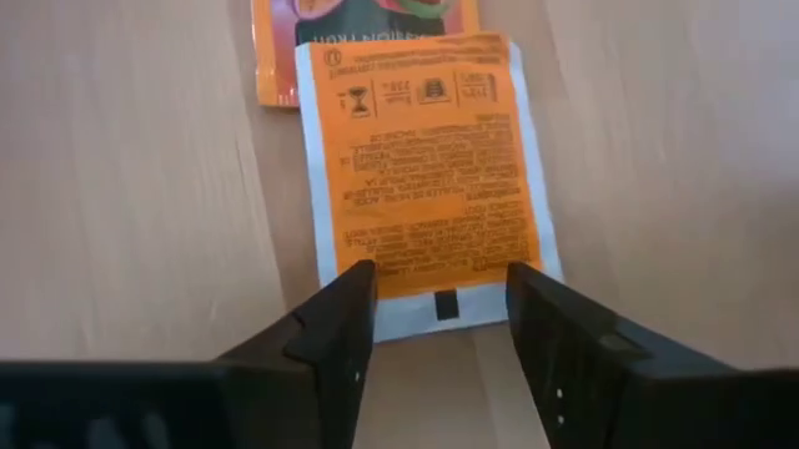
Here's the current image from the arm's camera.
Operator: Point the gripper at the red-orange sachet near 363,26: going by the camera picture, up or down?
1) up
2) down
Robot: 1) up
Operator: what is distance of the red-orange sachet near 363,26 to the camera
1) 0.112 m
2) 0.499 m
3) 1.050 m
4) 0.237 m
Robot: 1) 0.112 m
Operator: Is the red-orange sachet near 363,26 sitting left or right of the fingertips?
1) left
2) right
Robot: 1) left
